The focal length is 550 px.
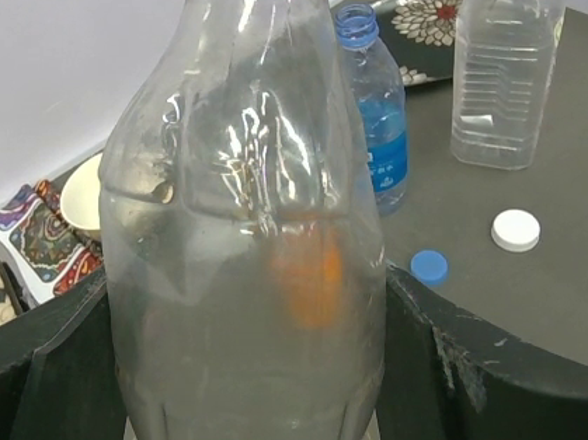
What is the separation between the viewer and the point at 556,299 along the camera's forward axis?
48.2cm

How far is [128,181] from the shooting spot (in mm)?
94

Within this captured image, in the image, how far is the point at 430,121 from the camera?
63.4cm

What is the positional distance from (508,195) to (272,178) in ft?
1.672

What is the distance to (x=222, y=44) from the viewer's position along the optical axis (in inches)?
3.71

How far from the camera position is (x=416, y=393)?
0.100 m

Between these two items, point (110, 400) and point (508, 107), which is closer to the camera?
point (110, 400)

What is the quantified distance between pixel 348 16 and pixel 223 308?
1.227ft

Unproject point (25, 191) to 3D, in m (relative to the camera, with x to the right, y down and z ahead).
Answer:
(-0.340, -0.036, 0.667)

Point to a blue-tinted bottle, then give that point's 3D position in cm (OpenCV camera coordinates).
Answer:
(375, 108), at (6.6, -9.2, 45.6)

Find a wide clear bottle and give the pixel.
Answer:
[242, 248]

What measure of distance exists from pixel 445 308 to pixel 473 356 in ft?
0.078

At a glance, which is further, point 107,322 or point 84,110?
point 84,110

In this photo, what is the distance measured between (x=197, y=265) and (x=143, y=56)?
2.236 feet

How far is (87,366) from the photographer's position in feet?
0.320

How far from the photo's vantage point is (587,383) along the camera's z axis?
0.067 m

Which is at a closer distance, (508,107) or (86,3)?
(508,107)

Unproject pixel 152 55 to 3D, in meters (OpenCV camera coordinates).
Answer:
(-0.191, -0.221, 0.714)

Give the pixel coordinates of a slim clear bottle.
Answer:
[507,52]

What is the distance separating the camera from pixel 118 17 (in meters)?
0.655
